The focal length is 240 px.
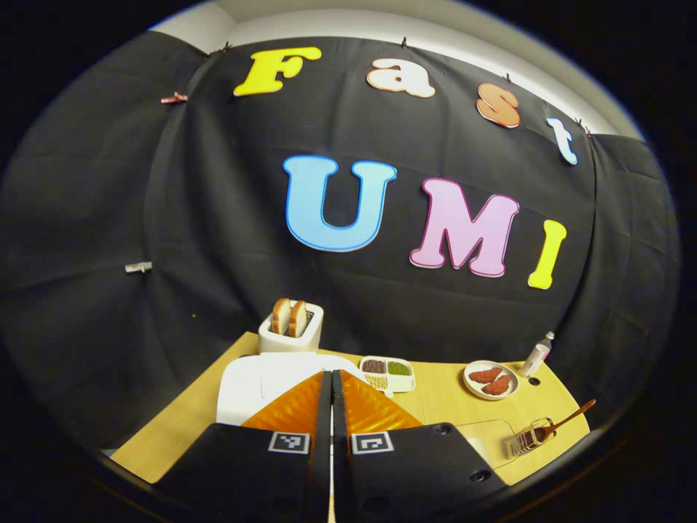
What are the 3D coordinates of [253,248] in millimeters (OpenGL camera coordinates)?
(-295, 46, -674)

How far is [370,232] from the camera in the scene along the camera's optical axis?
0.659 metres

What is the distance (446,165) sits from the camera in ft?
1.986

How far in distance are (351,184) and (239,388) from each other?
2.033ft

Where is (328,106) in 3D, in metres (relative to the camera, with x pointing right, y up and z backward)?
(-0.048, 0.559, -0.580)

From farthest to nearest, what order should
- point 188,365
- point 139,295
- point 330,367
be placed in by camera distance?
point 188,365 → point 139,295 → point 330,367

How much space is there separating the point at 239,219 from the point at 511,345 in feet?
3.594

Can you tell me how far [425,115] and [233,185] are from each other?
0.667 m

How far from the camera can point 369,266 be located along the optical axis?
0.679 metres

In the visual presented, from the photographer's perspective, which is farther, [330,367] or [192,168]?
[192,168]

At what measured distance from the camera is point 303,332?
541 mm

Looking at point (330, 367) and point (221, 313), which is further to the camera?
point (221, 313)

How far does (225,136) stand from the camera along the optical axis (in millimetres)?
604

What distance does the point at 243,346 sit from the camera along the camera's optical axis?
0.607 m

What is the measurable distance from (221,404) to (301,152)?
72.1 cm

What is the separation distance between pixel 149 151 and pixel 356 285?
908 mm

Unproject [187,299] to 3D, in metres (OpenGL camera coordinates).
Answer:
(-0.571, -0.155, -0.675)

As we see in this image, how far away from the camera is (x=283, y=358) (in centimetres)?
36.5

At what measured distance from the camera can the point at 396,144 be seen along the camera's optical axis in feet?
1.977

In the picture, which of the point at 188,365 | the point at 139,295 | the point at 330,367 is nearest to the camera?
the point at 330,367

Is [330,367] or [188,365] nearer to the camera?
[330,367]

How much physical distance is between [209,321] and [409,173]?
2.872 feet

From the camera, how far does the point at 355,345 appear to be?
0.727 meters
